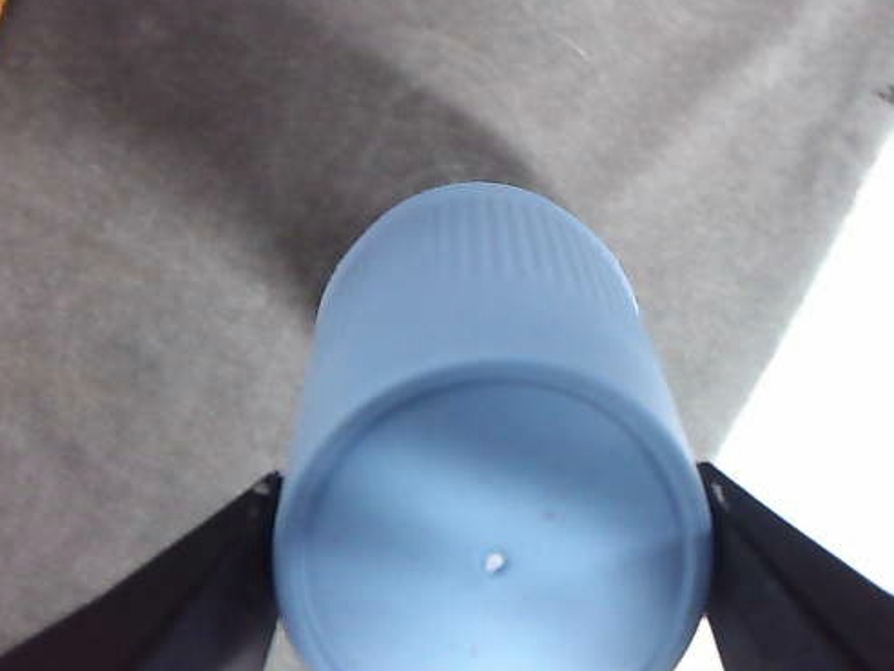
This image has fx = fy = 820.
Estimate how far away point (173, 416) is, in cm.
26.6
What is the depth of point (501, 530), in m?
0.104
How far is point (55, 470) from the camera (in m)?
0.268
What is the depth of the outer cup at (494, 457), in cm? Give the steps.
Actual size ≈ 5.0 cm
Edge pixels: (292, 457), (689, 457)
Apparent size = 689 − 292 = 397 px
Distance from the camera = focal length × actual size ÷ apparent size = 820 × 5.0 ÷ 397 = 10.3 cm
